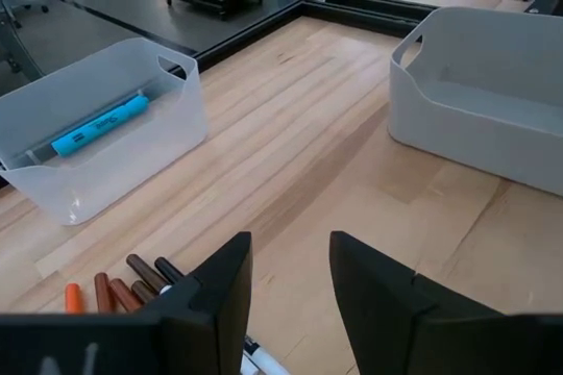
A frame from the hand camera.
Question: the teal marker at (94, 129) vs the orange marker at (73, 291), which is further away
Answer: the teal marker

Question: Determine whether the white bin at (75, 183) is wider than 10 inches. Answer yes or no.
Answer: no

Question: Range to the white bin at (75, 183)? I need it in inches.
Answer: 11.4 inches

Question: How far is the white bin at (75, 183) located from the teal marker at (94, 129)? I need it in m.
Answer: 0.123 metres

